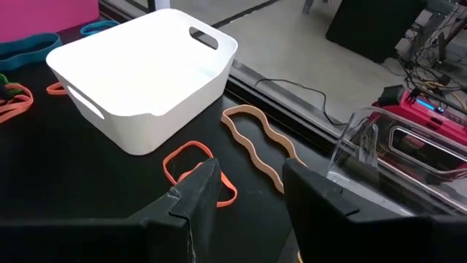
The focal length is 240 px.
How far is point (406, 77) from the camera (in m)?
2.141
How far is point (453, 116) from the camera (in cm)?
120.2
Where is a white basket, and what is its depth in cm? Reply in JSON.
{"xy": [146, 66], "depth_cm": 35.2}
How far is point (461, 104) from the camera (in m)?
2.002
